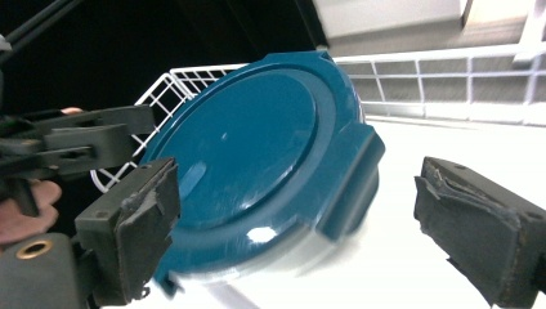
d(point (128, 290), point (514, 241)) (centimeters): 9.0
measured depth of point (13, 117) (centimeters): 20.6
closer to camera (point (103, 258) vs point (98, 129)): point (103, 258)
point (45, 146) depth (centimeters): 15.9
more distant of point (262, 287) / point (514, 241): point (262, 287)
